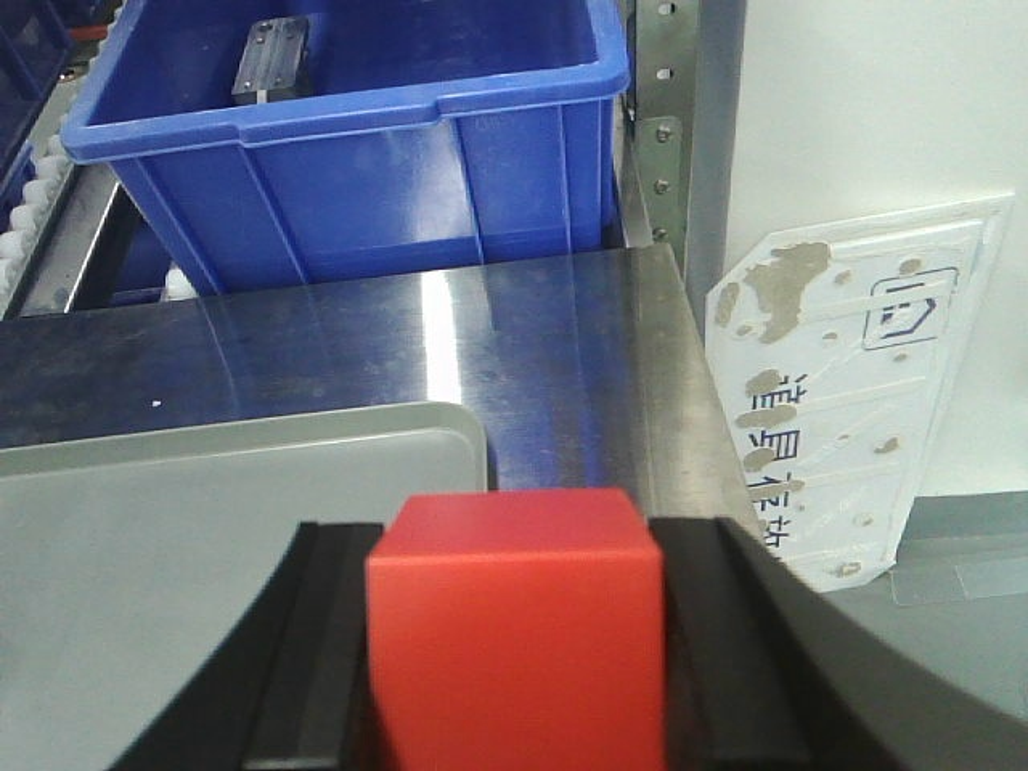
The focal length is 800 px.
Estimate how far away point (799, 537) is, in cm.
116.1
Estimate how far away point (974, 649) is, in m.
1.192
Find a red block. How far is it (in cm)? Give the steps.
Pixel: (516, 603)
Opposite edges: (370, 632), (663, 629)
Size in pixels = sqrt((663 - 370)^2 + (632 - 629)^2) = 293 px
True size ≈ 3.4 cm
Depth = focal length * true size / size in pixels = 800 * 3.4 / 293 = 9.3 cm
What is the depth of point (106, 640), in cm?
37.5
